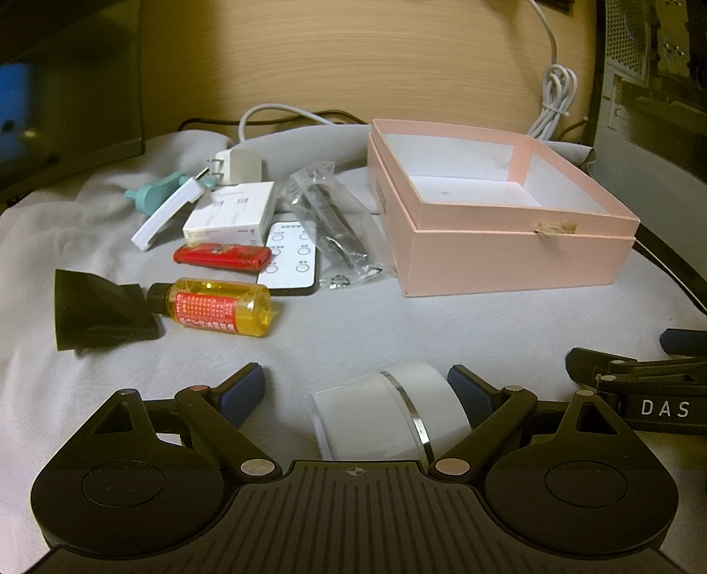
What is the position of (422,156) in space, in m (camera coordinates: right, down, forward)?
(0.075, -0.146, 0.350)

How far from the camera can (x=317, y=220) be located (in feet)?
0.854

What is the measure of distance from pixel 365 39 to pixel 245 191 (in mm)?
253

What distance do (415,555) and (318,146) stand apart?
35.5 centimetres

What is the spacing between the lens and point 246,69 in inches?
13.43

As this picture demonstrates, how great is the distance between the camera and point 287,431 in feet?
0.455

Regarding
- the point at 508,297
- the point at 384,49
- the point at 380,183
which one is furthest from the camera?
the point at 384,49

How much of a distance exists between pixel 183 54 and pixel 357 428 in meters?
0.470

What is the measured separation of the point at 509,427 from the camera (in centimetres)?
7.2

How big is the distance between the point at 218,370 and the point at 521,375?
165mm

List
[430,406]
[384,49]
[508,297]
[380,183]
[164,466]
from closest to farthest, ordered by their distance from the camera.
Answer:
[164,466], [430,406], [508,297], [380,183], [384,49]

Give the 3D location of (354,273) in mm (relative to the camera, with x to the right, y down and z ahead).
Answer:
(0, -9, 232)

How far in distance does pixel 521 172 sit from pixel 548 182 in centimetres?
5.5

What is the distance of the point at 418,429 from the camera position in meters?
0.095

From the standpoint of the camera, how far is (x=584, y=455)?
0.053 metres

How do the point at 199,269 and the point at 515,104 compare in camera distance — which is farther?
the point at 515,104

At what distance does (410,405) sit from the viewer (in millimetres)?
101

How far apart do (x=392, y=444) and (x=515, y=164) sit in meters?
0.371

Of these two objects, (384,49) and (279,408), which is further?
(384,49)

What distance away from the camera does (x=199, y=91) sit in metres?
0.350

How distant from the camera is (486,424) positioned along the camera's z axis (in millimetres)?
75

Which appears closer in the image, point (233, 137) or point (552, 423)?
point (552, 423)

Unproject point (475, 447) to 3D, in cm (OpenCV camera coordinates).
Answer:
(2.7, 3.7, 6.6)
